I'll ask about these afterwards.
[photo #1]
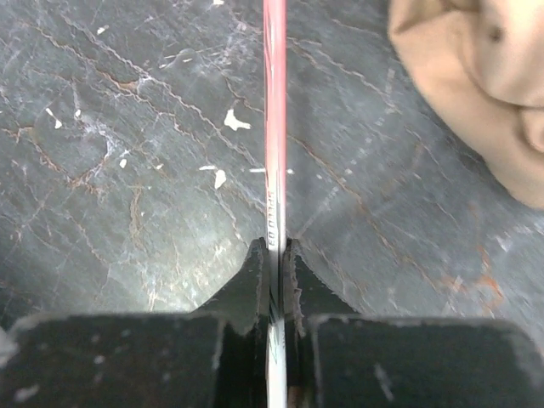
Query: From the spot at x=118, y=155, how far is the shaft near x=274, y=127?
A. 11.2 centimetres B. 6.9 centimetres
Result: B
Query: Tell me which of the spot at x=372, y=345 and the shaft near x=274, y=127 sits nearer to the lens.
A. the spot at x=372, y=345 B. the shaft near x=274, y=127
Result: A
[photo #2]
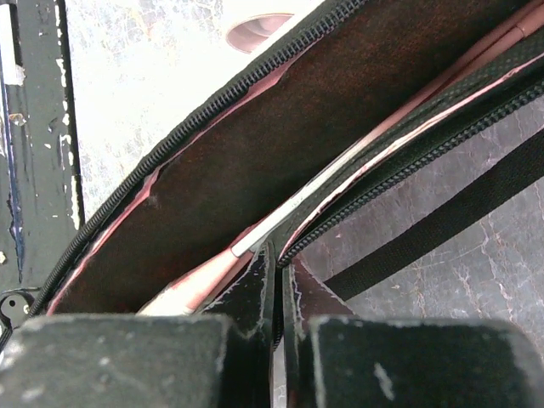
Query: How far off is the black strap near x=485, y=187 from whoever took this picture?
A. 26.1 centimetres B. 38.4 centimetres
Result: A
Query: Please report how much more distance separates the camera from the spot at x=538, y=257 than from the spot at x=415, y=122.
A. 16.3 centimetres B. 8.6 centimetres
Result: A
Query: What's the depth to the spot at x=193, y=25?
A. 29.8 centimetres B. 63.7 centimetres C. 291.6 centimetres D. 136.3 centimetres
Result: A
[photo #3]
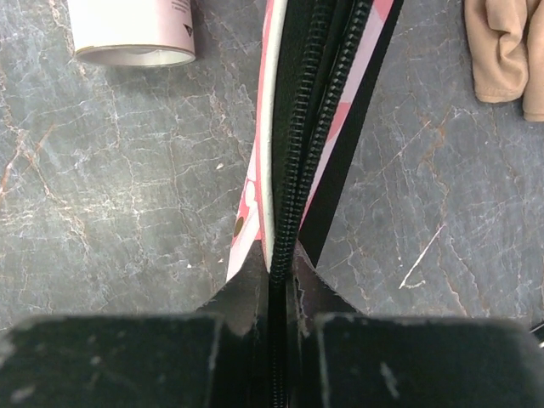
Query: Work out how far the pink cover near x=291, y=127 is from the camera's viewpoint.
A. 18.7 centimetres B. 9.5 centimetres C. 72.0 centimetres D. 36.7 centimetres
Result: B
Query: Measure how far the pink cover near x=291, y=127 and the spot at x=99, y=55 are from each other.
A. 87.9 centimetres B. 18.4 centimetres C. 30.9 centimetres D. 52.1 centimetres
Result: B
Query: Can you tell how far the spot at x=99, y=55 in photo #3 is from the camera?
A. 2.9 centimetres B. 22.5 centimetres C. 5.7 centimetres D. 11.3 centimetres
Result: B
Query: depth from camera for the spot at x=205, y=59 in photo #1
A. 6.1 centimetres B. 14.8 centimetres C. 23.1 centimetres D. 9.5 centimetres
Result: B
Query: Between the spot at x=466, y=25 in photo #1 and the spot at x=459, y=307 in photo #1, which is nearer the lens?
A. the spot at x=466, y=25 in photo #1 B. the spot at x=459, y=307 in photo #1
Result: A
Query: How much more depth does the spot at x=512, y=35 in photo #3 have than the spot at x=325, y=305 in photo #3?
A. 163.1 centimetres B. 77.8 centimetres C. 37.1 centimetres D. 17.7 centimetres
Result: D
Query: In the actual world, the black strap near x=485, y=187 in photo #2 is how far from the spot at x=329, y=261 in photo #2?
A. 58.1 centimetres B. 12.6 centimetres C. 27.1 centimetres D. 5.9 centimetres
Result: B
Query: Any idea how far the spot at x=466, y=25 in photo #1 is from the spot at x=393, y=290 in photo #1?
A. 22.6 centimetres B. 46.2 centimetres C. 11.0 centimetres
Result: C
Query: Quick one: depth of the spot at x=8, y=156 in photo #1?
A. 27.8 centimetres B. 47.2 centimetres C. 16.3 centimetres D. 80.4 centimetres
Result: C
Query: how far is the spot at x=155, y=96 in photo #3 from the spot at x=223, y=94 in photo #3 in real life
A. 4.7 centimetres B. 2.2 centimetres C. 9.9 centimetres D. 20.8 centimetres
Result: A
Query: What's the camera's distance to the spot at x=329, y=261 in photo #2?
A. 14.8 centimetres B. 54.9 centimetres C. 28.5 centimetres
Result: C
